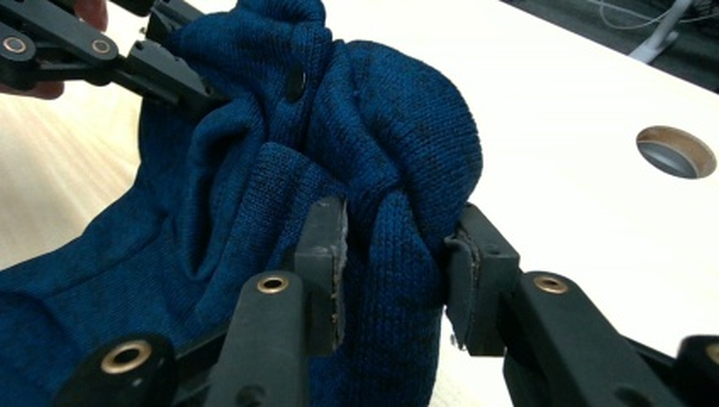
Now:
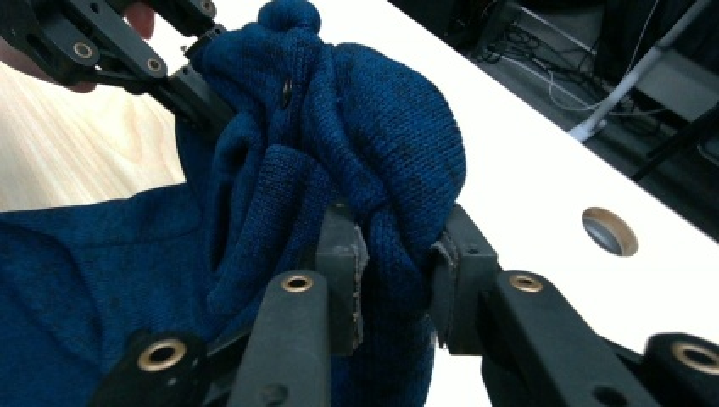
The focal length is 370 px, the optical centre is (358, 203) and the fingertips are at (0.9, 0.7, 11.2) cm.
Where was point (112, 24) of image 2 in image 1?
[41, 11]
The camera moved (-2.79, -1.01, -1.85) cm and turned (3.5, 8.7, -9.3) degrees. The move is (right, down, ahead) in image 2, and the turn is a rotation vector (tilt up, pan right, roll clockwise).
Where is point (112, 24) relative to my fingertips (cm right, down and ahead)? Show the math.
Match in image 1: (41, 11)
Lens distortion: small
Without the rotation = (41, 11) rotated by (-3.5, -8.7, 9.3) degrees = (-16, -46)
Parallax in x = -16 - 112 = -128 px
Pixels from centre = -16 - 358 = -374 px
Depth = (focal length * move right - pixels from centre * move ahead) / parallax = (370 * (-2.79) - (-374) * (-1.85)) / (-128) = (-1032.3 - 691.9) / (-128) = -1724.2 / (-128) = 13.5 cm
Right of the camera = (x - centre x) * depth / focal length = (112 - 358) * 13.5 / 370 = -9.0 cm
Down from the camera = (y - centre y) * depth / focal length = (24 - 203) * 13.5 / 370 = -6.5 cm
Offset = (right, down, depth) - fingertips = (-9.0, -6.5, 13.5) - (0.9, 0.7, 11.2) = (-9.9, -7.2, 2.3) cm
Between the fingers? no
